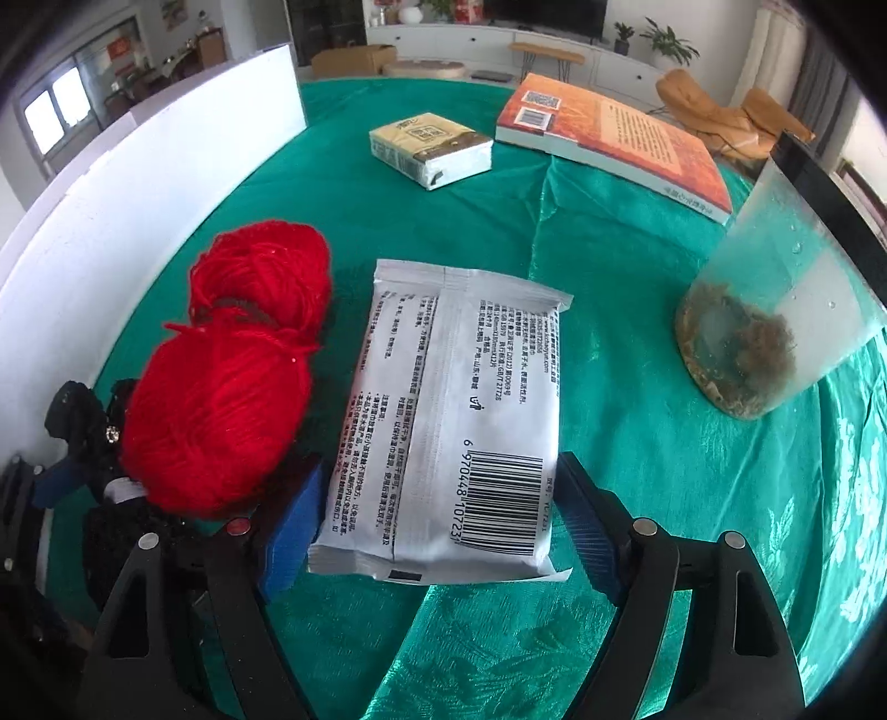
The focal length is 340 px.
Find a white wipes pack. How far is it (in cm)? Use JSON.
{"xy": [442, 483], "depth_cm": 9.4}
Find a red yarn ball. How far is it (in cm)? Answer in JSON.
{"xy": [220, 398], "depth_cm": 7.5}
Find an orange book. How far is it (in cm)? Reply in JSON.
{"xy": [559, 118], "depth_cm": 20.9}
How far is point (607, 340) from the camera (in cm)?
14.1
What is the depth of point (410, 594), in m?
0.096
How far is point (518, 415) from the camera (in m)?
0.104
